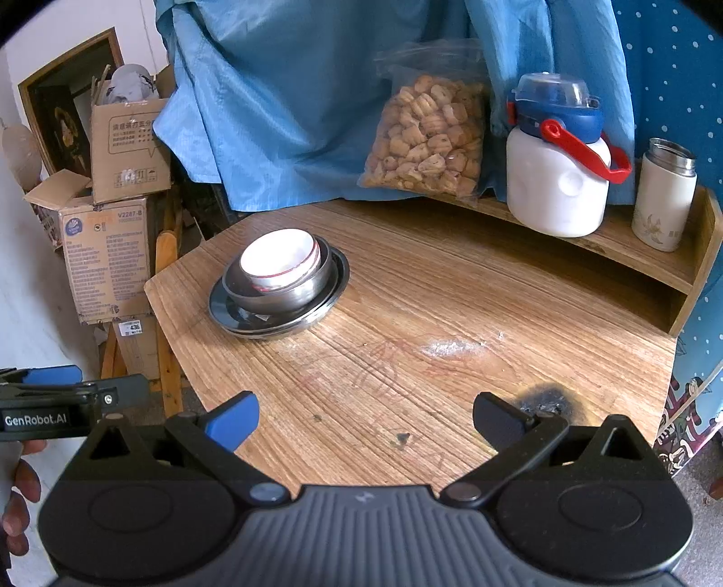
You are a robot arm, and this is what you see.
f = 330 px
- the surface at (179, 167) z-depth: 62.5cm
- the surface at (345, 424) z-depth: 26.8cm
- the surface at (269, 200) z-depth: 61.6cm
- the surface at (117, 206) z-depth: 50.6cm
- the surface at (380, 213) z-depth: 52.4cm
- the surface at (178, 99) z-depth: 42.9cm
